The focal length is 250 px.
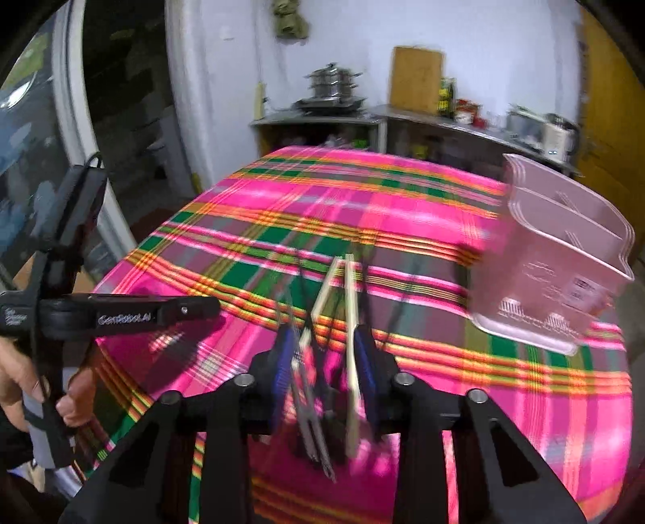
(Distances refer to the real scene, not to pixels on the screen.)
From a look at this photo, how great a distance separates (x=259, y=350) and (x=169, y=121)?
1.964m

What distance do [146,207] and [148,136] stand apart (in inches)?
41.48

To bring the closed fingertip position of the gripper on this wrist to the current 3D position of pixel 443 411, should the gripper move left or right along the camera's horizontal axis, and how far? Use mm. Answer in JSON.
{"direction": "right", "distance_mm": 38}

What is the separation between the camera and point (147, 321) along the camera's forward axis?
4.18 inches

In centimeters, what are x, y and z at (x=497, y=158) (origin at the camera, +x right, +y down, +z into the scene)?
(105.8, -67.9, 109.8)

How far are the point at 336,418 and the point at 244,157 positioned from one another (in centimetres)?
147.0

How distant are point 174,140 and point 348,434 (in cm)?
203.9

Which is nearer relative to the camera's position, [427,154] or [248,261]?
[248,261]

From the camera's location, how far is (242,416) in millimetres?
63

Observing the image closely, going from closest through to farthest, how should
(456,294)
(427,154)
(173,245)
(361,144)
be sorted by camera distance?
(456,294) → (173,245) → (361,144) → (427,154)

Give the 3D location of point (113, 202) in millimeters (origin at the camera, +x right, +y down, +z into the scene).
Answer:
(-863, -283, 729)

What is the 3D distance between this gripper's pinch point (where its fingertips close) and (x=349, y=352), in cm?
6.9

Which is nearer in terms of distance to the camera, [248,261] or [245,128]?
[248,261]

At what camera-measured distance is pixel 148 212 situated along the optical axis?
196.9 cm

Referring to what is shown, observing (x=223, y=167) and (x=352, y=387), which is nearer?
(x=352, y=387)

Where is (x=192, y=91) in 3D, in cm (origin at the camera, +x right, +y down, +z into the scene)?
(-63.5, -89.1, 86.4)

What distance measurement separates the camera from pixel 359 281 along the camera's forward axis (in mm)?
247

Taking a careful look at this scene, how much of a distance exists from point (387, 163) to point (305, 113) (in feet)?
3.177

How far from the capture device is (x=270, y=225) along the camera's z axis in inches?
13.08

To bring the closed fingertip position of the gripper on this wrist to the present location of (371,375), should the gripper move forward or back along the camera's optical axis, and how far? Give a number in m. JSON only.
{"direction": "back", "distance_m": 0.047}

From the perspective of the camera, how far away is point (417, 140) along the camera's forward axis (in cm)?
125.8

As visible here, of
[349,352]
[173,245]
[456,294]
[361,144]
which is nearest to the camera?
[349,352]

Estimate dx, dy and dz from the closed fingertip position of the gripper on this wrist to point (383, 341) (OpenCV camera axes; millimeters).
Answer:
(51, 22, 68)

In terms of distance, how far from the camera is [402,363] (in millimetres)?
180

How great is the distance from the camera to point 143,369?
0.590 ft

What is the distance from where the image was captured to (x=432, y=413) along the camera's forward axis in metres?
0.058

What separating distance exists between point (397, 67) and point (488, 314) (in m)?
1.587
